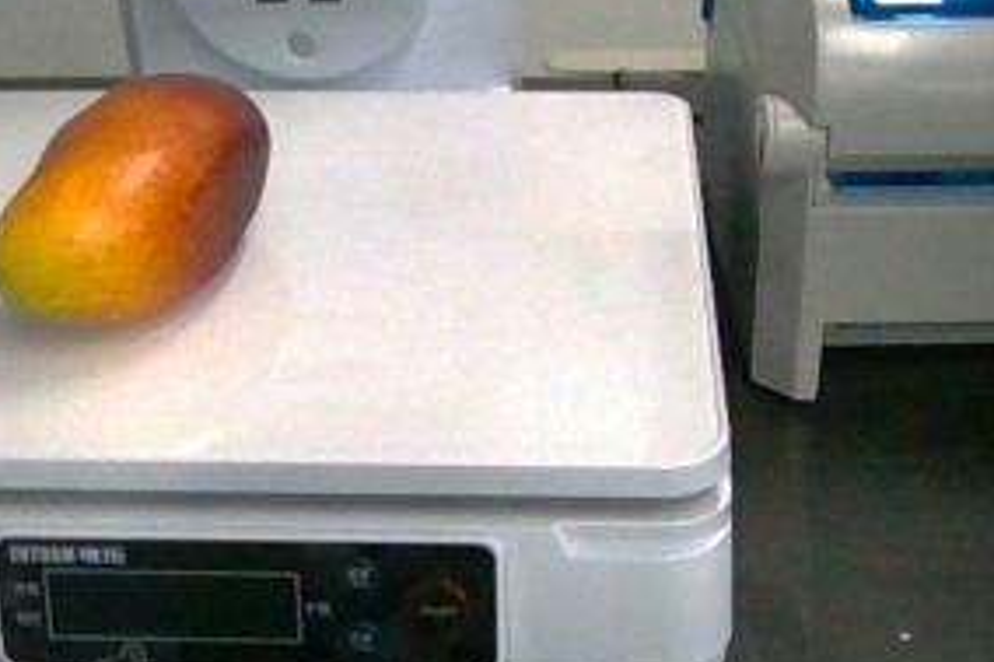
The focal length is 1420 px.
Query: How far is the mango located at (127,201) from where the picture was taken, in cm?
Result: 39.6
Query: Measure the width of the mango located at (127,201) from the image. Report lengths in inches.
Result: 2.4
